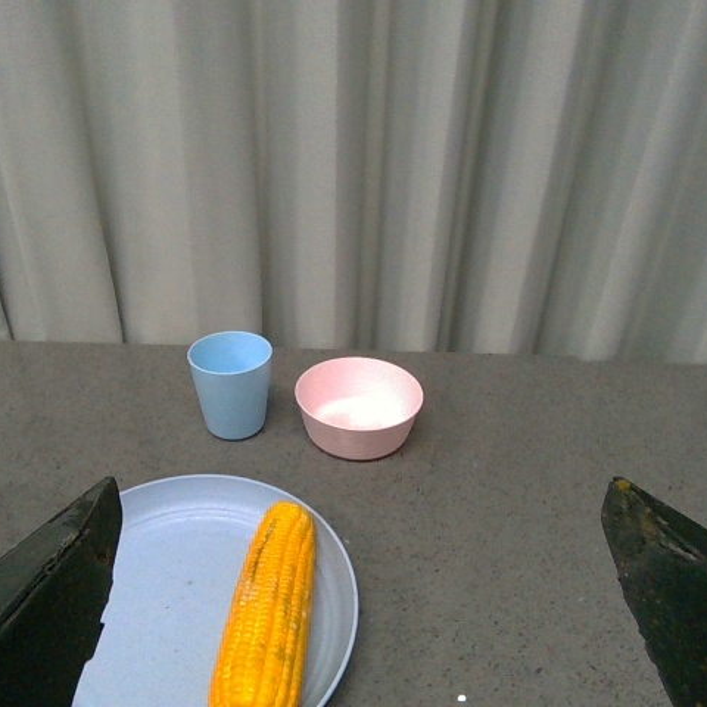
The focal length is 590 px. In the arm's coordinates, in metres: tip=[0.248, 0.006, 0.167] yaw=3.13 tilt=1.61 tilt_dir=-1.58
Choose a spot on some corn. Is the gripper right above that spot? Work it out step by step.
Corn: at (261, 659)
Going straight down, the gripper lands: below the image
Error right in the image ≈ -0.035 m
Error up in the image ≈ 0.127 m
Image right, in the arm's axes = (cos(yaw), sin(yaw)) = (cos(3.13), sin(3.13)) = (-1.000, 0.012)
Image up, in the arm's axes = (-sin(yaw), cos(yaw)) = (-0.012, -1.000)
Move = error right · image right + error up · image up = -0.035 · (-1.000, 0.012) + 0.127 · (-0.012, -1.000) = (0.033, -0.127) m
Goal = tip + move = (0.248, 0.006) + (0.033, -0.127) = (0.281, -0.121) m
Distance to move = √(0.033² + (-0.127)²) = 0.131 m
Lined up (within 0.02 m)? 0.131 ≥ 0.02, so no
